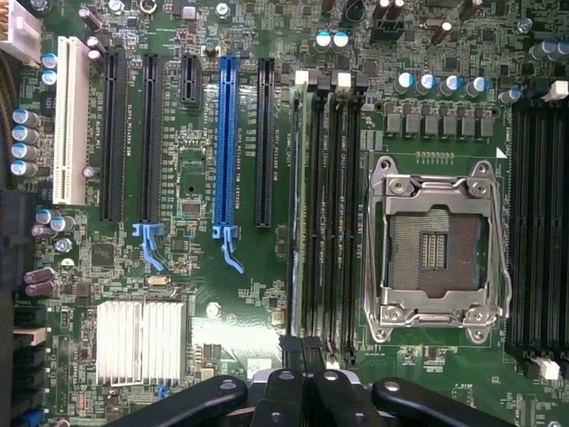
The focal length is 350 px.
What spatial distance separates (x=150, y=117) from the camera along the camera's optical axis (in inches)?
7.52

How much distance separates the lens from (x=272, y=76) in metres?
0.192

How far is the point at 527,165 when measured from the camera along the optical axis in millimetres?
198

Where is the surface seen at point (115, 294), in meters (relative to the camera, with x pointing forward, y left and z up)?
(0.193, 0.094, -0.043)

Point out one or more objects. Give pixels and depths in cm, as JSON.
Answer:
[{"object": "empty silver processor socket", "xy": [439, 239], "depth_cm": 19.6}]

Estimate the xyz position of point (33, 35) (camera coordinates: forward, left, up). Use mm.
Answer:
(184, 133, 97)

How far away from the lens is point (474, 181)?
7.65 inches

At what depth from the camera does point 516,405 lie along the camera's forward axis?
19.9 cm

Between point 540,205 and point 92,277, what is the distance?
10.05 inches

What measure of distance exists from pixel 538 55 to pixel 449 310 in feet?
0.502

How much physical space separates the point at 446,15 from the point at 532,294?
0.166 metres

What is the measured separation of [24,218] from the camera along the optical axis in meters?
0.181

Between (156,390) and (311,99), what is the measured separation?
0.600ft

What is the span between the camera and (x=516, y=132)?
198mm

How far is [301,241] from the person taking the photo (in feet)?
0.622
